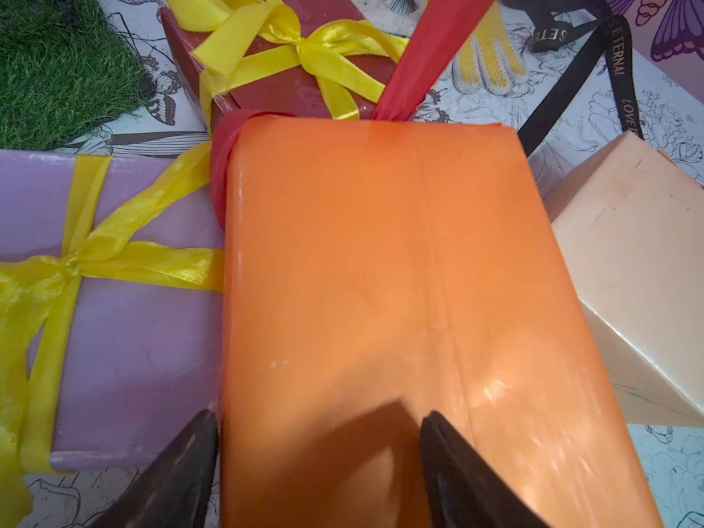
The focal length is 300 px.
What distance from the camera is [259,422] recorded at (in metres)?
0.083

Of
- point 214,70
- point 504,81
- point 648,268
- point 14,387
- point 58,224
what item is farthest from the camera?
point 504,81

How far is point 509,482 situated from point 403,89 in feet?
0.440

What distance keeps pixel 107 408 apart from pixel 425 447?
11.5 cm

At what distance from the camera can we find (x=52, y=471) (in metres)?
0.098

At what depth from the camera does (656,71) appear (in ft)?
1.431

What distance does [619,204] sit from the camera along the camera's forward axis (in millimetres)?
230

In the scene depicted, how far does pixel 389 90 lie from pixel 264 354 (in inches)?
4.31

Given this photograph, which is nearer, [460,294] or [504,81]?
[460,294]

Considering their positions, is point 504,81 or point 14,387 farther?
point 504,81

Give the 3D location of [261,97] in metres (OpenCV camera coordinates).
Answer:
(-0.054, -0.093, 0.170)

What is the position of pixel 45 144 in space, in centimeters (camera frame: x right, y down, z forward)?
(-22.8, -8.3, 19.7)

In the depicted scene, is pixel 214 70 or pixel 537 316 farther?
pixel 214 70

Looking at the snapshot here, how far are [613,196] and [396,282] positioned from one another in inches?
8.38

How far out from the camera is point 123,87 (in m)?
0.228

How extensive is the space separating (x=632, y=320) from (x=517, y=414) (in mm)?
147

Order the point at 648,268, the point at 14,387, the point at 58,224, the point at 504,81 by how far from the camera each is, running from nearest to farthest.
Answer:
the point at 14,387, the point at 58,224, the point at 648,268, the point at 504,81

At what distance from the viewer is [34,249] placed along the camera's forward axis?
11.3 cm

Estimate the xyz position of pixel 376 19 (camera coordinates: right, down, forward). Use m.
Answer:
(0.027, -0.261, 0.340)

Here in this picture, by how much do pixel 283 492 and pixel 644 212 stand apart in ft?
0.929

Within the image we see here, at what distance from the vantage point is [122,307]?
11.6 cm

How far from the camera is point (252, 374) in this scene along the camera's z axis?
0.087 m

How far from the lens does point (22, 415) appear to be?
95 millimetres
